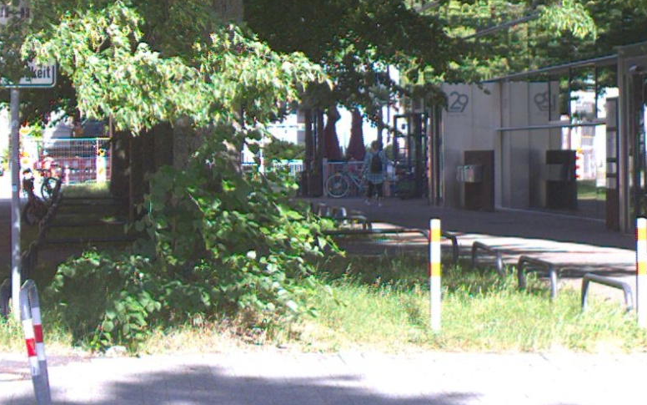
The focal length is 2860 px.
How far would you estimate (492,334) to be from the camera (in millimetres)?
20992

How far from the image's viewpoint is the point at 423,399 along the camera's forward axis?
1782 centimetres

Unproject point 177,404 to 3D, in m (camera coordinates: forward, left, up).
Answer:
(17.39, 0.89, -1.22)

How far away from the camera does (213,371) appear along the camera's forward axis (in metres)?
19.3

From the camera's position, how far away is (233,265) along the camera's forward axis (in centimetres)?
2133

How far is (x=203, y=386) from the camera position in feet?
60.4

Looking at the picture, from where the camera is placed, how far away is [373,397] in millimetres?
17930

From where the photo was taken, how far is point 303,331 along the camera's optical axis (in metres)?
20.9

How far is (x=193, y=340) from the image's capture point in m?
20.8

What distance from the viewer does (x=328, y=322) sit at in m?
21.2
